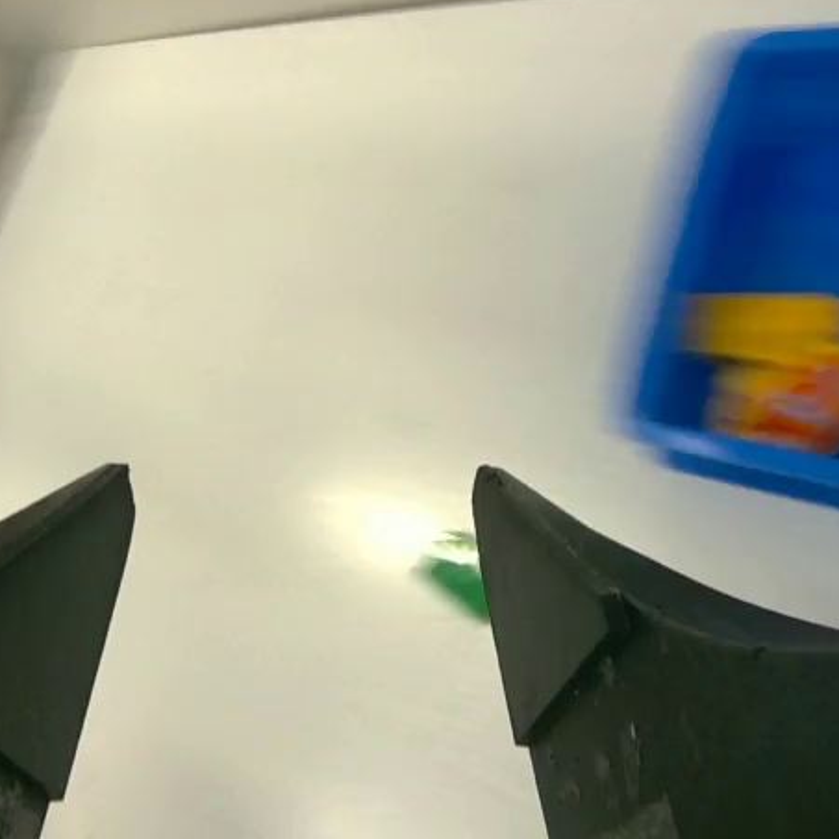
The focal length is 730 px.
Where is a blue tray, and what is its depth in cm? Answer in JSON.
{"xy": [797, 208], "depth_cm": 37.0}
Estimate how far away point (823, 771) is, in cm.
5.0
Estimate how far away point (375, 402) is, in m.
0.467
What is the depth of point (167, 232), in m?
0.610
